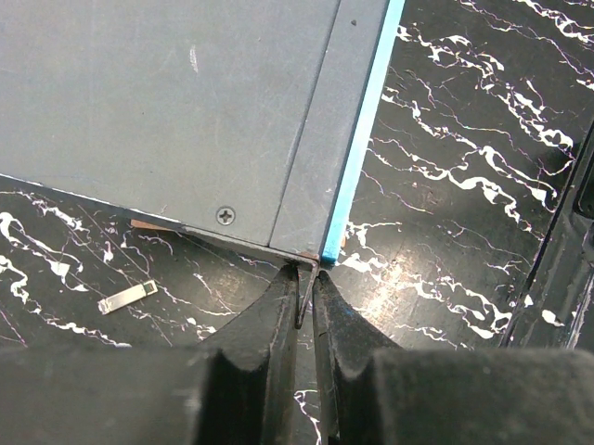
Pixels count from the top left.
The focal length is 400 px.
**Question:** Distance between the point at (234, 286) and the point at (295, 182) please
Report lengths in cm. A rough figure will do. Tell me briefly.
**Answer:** Around 32 centimetres.

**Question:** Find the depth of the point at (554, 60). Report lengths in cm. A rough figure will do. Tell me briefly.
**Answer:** The depth is 50 centimetres.

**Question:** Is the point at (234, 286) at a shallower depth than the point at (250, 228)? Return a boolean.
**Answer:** false

